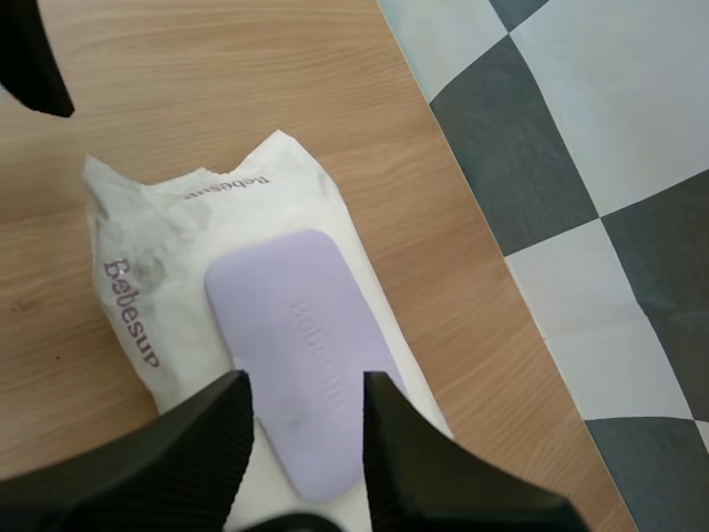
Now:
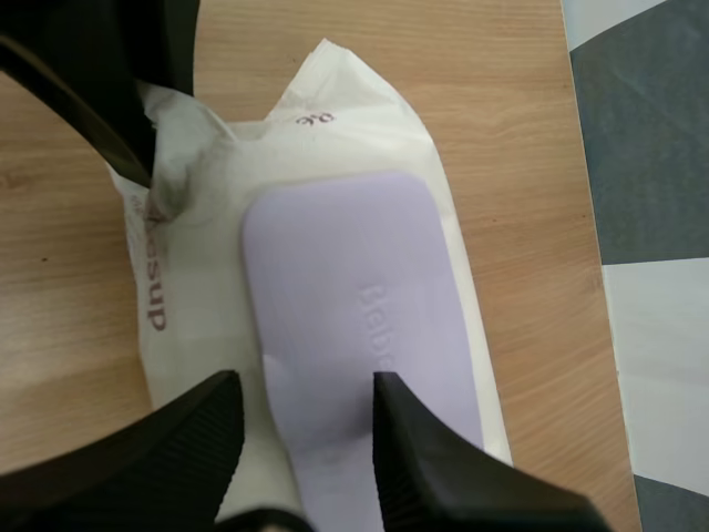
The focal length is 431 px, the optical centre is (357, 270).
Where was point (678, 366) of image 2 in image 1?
[582, 318]
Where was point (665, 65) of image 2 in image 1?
[494, 100]
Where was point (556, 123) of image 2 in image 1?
[433, 158]
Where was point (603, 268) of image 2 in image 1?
[505, 259]
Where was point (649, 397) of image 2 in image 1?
[572, 350]
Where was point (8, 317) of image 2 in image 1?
[39, 408]
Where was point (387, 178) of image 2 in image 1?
[293, 234]
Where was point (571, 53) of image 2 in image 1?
[430, 104]
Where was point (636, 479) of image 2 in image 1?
[587, 423]
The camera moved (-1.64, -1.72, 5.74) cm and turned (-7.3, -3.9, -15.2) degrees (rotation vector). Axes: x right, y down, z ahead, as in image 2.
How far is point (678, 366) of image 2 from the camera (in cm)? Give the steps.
Match in image 1: (582, 318)
Lens distortion: small
Corrected for the turn = (582, 318) rotated by (7.3, 3.9, 15.2) degrees = (603, 327)
Disparity in x = 603 - 678 = -75 px
Pixels from centre = 603 - 357 = 246 px
Depth = (focal length * move right - pixels from centre * move ahead) / disparity = (431 * (-1.64) - 246 * 5.74) / (-75) = (-706.84 - 1412.04) / (-75) = -2118.88 / (-75) = 28.3 cm
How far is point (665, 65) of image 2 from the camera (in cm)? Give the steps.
Match in image 1: (494, 100)
Lens distortion: small
Corrected for the turn = (494, 100) rotated by (7.3, 3.9, 15.2) degrees = (587, 78)
Disparity in x = 587 - 665 = -78 px
Pixels from centre = 587 - 357 = 230 px
Depth = (focal length * move right - pixels from centre * move ahead) / disparity = (431 * (-1.64) - 230 * 5.74) / (-78) = (-706.84 - 1320.2) / (-78) = -2027.04 / (-78) = 26.0 cm
